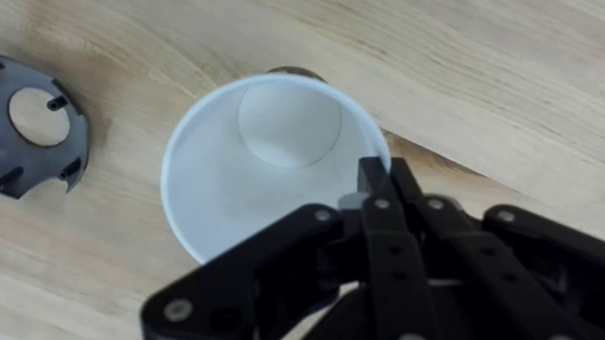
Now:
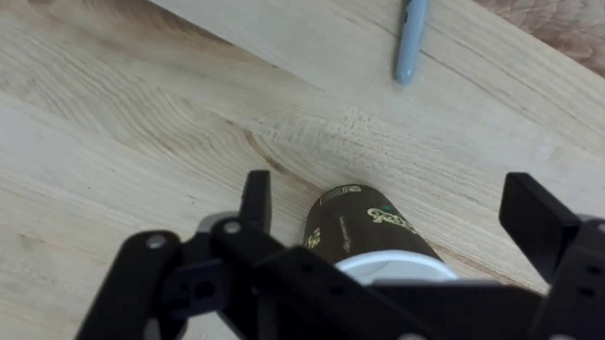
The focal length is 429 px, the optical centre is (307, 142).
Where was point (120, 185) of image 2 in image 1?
hidden
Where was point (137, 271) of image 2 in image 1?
on the gripper
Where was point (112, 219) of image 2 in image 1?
hidden
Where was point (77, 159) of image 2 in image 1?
hidden
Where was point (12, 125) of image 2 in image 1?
hidden
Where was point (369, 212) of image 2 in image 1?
hidden
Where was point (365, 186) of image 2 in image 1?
hidden
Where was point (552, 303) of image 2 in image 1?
on the gripper
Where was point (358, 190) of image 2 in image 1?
hidden
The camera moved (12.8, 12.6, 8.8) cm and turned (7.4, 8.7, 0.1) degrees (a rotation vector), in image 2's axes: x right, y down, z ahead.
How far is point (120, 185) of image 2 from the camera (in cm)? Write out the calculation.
In image 1: hidden, so can't triangulate
Depth by eye ≈ 27.0 cm
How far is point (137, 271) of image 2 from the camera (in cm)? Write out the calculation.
In image 1: it moves with the camera, so can't triangulate
Depth by eye ≈ 9.7 cm
